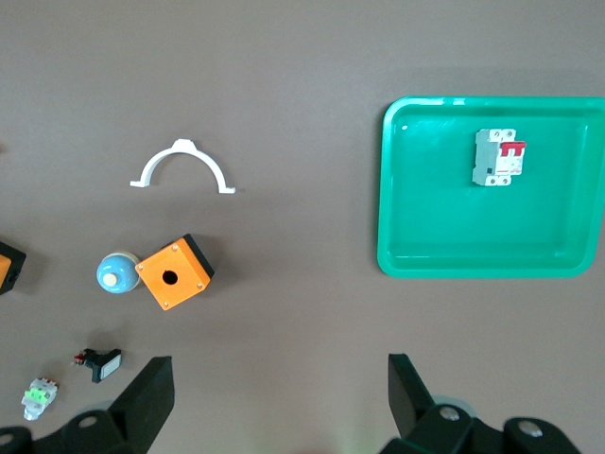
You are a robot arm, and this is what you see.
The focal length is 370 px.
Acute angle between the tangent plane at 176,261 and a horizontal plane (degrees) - 2 deg
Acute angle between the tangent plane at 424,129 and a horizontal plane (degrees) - 0 deg
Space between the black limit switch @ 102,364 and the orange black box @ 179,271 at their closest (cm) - 15 centimetres
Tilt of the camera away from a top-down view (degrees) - 13 deg
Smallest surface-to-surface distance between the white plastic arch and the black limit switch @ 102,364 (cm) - 28 centimetres
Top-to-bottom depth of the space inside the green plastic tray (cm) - 3 centimetres
